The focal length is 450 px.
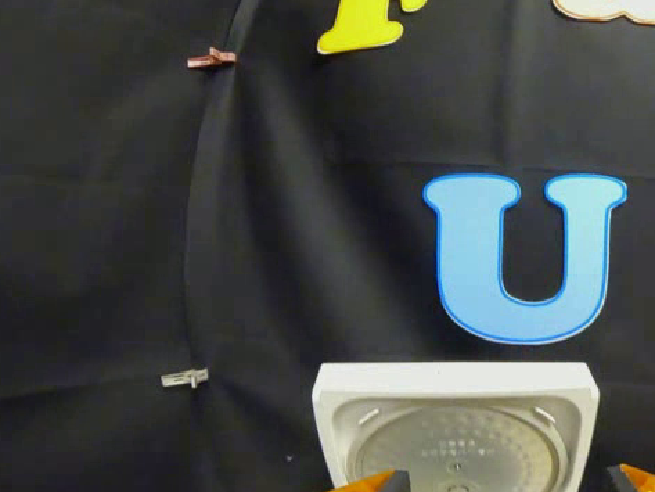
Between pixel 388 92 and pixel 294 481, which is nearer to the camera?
pixel 388 92

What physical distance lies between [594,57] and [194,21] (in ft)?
2.753

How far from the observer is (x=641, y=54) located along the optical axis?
1.691 ft

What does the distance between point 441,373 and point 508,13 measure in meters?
0.688

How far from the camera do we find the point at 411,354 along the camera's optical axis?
70.4cm

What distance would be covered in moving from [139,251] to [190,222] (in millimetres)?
137

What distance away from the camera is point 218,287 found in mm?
899

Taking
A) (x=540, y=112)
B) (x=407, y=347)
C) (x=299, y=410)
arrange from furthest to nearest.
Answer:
(x=299, y=410) → (x=407, y=347) → (x=540, y=112)

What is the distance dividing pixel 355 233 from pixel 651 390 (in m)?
0.567

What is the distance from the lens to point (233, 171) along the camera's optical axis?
2.942 feet

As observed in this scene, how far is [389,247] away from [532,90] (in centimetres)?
37.2

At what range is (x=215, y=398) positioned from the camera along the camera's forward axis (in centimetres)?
89.9

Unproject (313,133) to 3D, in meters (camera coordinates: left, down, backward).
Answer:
(0.037, -0.232, -0.806)

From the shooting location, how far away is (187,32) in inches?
33.95

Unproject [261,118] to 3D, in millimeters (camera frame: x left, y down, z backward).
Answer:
(152, -287, -871)

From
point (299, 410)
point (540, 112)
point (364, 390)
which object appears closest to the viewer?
point (364, 390)

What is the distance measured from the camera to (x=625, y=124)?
20.97 inches

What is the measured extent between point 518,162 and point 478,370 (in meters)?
0.436

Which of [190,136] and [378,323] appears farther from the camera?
[190,136]

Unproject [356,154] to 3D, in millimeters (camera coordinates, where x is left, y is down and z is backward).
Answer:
(-44, -178, -758)

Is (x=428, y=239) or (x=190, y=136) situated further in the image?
(x=190, y=136)

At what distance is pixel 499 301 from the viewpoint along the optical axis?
0.629m

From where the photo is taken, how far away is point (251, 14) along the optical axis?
92.0cm
